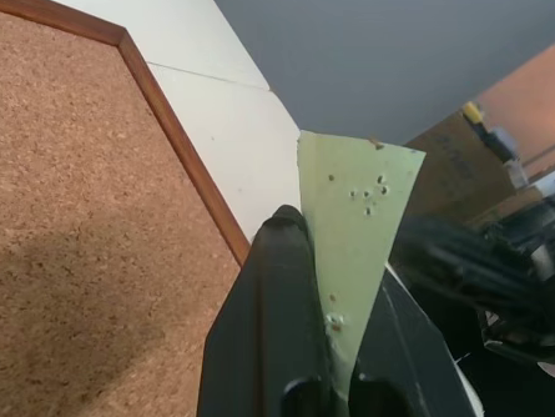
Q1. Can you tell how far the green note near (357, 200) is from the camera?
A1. 73 millimeters

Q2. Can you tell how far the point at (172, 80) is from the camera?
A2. 345 millimeters

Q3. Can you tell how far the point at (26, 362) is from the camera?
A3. 132 millimeters

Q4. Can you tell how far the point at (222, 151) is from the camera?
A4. 348 millimeters

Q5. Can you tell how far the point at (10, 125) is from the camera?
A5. 172 millimeters

